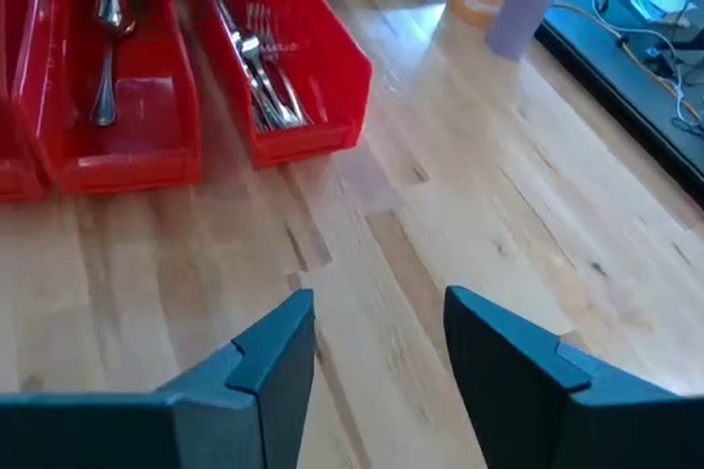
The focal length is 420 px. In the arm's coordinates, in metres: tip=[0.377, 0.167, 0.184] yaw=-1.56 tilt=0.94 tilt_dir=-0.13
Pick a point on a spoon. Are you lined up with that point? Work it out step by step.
Spoon: pixel (106, 78)
Where the gripper would land if lowered vertically: (305, 427)
Gap right in the picture ≈ -0.197 m
Gap up in the picture ≈ 0.280 m
Picture right, in the arm's axes = (cos(yaw), sin(yaw)) = (cos(-1.56), sin(-1.56)) = (0.011, -1.000)
Picture up, in the arm's axes = (-sin(yaw), cos(yaw)) = (1.000, 0.011)
Move = gap right · picture right + gap up · picture up = -0.197 · (0.011, -1.000) + 0.280 · (1.000, 0.011) = (0.278, 0.200) m
Goal = tip + move = (0.377, 0.167) + (0.278, 0.200) = (0.655, 0.367) m
Length of the move = √(0.278² + 0.200²) = 0.342 m
Lined up (within 0.02 m)? 0.342 ≥ 0.02, so no
